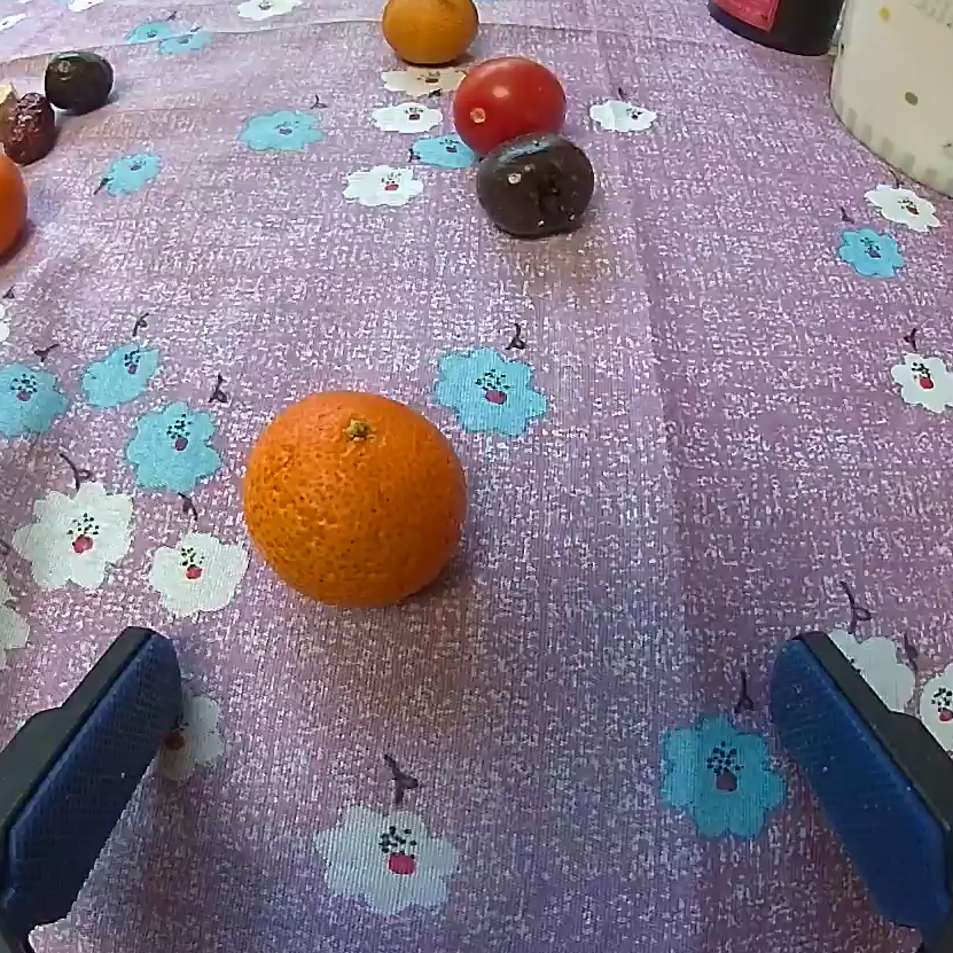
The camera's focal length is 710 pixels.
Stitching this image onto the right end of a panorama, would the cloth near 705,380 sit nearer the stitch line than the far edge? no
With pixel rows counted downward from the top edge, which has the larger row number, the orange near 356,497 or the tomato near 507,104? the orange
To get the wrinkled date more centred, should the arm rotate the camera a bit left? yes
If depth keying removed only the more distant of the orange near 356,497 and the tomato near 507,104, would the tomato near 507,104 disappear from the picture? yes
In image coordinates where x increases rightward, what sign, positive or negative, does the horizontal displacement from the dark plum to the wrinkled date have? negative
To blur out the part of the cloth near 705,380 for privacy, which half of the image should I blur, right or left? right
